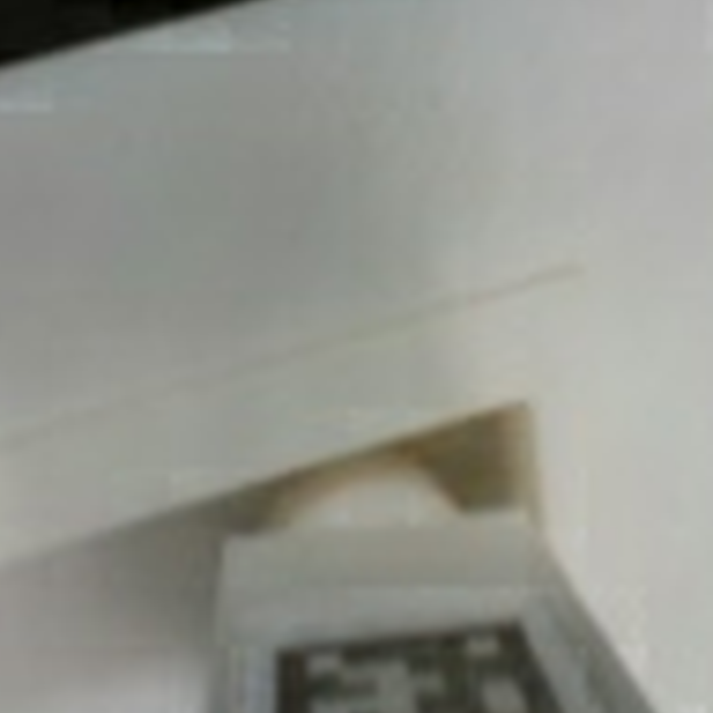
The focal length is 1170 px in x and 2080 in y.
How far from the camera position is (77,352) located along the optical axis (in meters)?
0.12

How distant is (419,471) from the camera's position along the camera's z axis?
12.5cm

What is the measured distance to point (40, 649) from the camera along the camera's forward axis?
0.14 meters

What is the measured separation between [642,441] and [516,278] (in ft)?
0.05

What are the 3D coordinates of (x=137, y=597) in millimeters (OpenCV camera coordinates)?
(-27, 17, 144)

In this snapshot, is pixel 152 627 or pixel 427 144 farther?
pixel 152 627

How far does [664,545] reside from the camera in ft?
0.40

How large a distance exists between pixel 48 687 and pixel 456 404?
57 millimetres

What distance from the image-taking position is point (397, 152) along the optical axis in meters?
0.12

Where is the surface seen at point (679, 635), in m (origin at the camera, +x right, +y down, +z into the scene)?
(0.033, 0.016, 0.121)

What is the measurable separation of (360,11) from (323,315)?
0.058 feet

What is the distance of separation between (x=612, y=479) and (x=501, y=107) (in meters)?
0.02

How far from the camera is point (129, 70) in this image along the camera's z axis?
0.12m

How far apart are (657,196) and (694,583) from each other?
2.3 centimetres

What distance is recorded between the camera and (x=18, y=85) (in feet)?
0.38

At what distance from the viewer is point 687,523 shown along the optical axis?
121 mm

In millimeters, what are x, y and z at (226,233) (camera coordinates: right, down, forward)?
(-13, -7, 117)

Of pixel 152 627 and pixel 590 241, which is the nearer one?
pixel 590 241

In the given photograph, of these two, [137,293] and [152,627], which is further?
[152,627]

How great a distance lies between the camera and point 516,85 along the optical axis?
0.387ft
